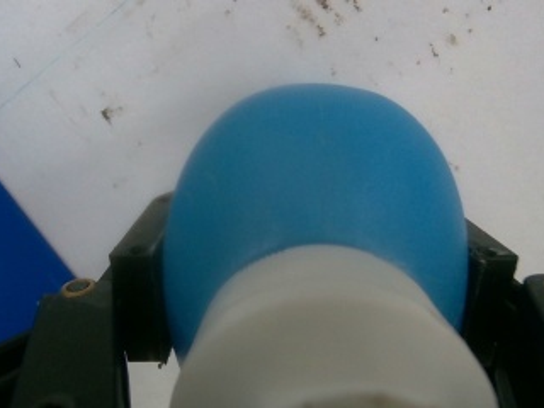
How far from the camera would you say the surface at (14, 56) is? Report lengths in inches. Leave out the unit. 8.1
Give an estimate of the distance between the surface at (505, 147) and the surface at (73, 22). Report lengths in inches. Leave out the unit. 10.0
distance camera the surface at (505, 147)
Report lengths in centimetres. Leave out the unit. 21.4
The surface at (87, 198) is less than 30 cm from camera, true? yes
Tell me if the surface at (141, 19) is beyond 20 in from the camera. no
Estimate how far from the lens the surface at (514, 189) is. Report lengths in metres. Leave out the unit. 0.220
